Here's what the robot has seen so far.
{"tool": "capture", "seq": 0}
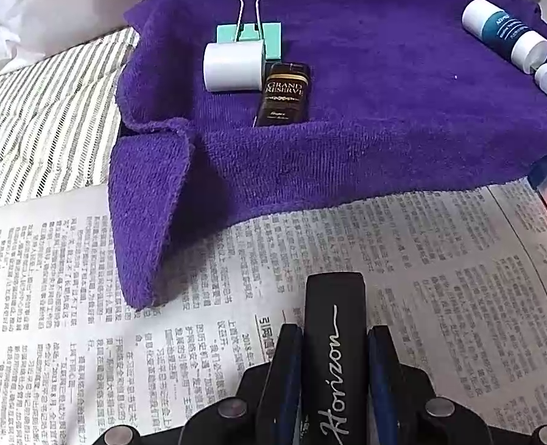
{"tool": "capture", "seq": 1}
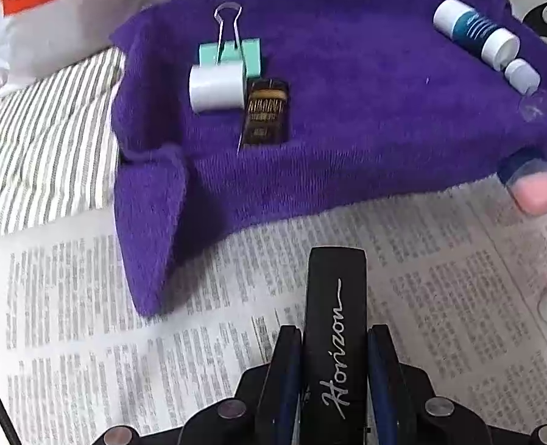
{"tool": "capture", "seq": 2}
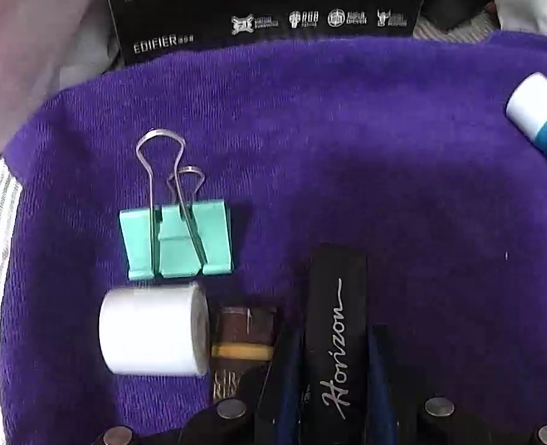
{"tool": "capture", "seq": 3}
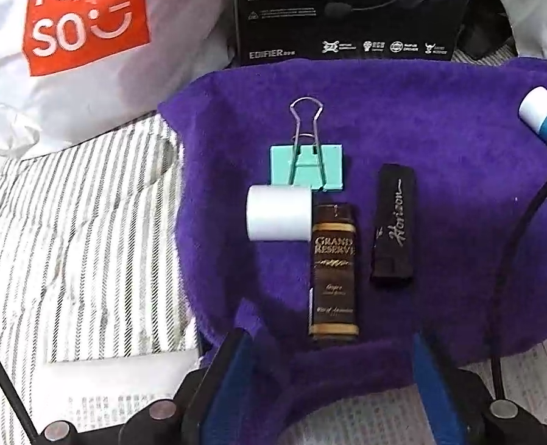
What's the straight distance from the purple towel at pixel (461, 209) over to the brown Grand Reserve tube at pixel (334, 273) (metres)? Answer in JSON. {"answer_m": 0.094}
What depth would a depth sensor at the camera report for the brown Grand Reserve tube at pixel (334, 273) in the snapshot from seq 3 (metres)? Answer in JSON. {"answer_m": 0.174}
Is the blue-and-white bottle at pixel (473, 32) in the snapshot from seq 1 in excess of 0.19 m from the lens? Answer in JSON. {"answer": true}
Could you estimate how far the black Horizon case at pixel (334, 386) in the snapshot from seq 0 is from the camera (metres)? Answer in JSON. {"answer_m": 0.104}
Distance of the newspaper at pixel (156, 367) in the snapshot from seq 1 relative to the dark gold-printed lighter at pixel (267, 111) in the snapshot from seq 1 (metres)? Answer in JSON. {"answer_m": 0.142}
